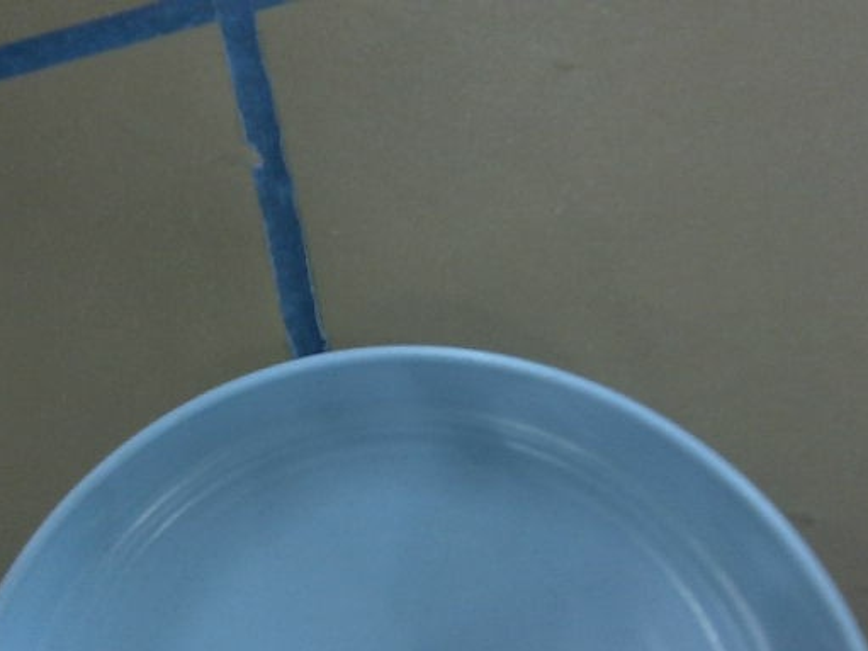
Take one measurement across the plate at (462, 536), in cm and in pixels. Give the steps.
Real size ≈ 17.3 cm
Opposite edges: (4, 581), (831, 581)
Size in pixels = 831 - 4 = 827 px
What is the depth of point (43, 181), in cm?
20.8
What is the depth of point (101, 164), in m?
0.207
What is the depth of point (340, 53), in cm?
20.5
